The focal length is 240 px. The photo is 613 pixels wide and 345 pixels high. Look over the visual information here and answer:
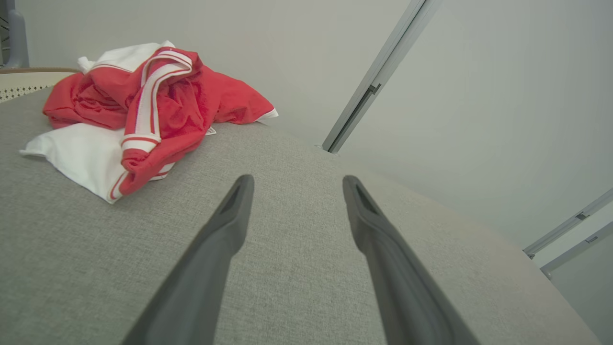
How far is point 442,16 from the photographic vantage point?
23.66 inches

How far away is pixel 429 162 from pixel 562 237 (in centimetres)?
73.9

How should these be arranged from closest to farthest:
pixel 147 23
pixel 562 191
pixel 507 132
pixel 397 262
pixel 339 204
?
pixel 397 262
pixel 339 204
pixel 147 23
pixel 507 132
pixel 562 191

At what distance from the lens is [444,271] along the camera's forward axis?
33.6cm

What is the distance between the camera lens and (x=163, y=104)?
0.25m

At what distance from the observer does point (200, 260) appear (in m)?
0.07

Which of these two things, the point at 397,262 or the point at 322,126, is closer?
the point at 397,262

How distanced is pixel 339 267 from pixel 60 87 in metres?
0.37

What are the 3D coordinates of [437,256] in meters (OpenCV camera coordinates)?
(0.206, 0.140, 0.361)

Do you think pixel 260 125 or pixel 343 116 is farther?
pixel 343 116

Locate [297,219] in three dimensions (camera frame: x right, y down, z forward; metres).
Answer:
(-0.010, 0.065, 0.286)

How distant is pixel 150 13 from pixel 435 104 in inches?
34.17

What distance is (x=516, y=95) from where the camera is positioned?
69.4cm

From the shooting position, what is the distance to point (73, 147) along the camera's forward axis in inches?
8.50

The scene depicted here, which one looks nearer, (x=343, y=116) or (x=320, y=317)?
(x=320, y=317)

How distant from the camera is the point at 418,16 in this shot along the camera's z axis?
0.61 metres

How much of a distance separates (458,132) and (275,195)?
28.89 inches

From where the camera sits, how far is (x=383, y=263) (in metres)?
0.07

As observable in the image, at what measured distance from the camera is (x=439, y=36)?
2.053 feet

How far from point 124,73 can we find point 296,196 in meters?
0.25

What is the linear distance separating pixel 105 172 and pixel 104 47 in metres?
0.70

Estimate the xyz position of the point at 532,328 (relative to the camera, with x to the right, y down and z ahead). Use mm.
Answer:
(349, 250, 337)

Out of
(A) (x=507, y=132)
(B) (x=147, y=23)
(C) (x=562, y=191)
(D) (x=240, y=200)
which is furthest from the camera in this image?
(C) (x=562, y=191)
